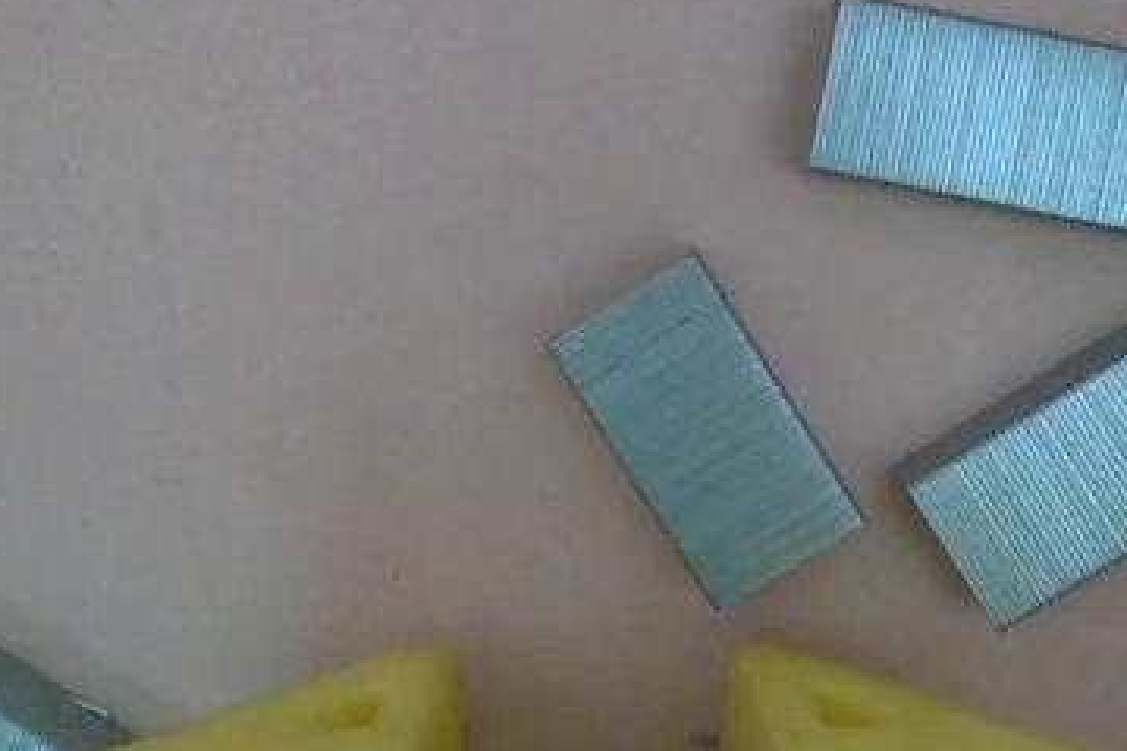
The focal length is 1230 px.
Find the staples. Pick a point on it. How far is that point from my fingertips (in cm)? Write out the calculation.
Where the fingertips would meet: at (601, 706), depth ~ 9.3 cm
Staples: at (707, 428), depth ~ 8.6 cm
Forward = object depth - fingertip depth = 8.6 - 9.3 = -0.7 cm
Right of the fingertips ~ 0.7 cm
Down from the fingertips ~ -2.2 cm
Total distance = sqrt(forward**2 + right**2 + down**2) = sqrt((-0.7)**2 + 0.7**2 + (-2.2)**2) = 2.4 cm
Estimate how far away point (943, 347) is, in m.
0.091
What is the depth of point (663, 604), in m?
0.093
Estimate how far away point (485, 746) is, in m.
0.095
